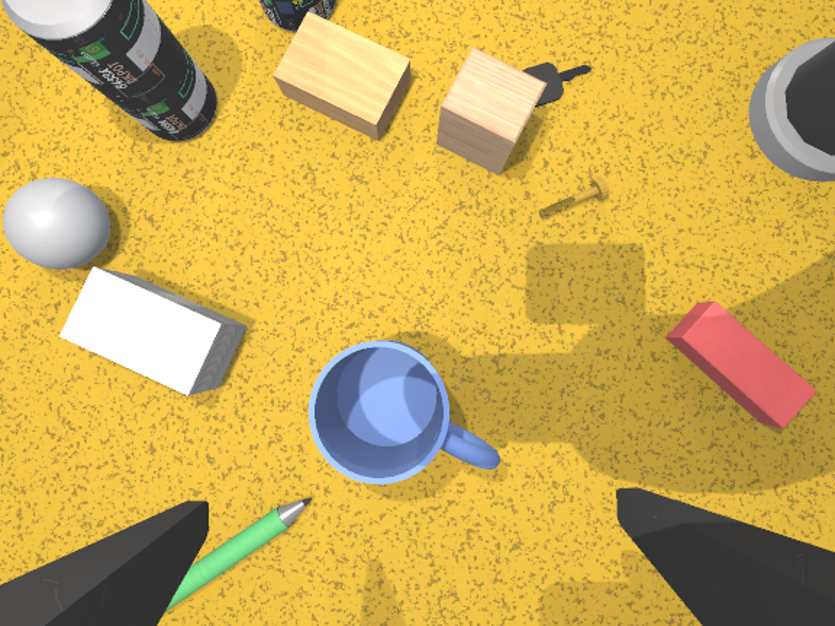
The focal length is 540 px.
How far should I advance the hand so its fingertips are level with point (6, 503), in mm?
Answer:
About 231 mm.
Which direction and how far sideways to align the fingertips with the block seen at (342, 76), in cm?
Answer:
I'd say 3.3 cm to the left.
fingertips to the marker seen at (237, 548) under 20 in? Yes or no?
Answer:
yes
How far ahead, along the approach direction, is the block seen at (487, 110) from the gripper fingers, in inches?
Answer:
Close to 6.6 in.
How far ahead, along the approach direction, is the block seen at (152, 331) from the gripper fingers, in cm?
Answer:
Something like 18.5 cm.
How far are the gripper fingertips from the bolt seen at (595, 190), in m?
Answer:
Around 0.277 m to the bolt seen at (595, 190).
